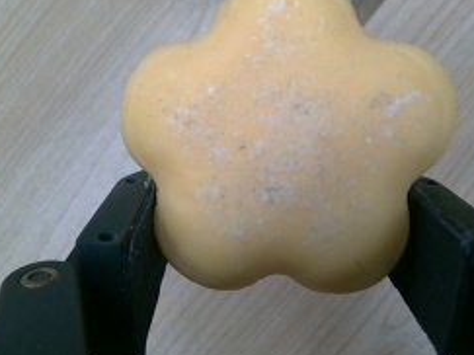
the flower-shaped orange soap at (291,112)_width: 5.3 cm
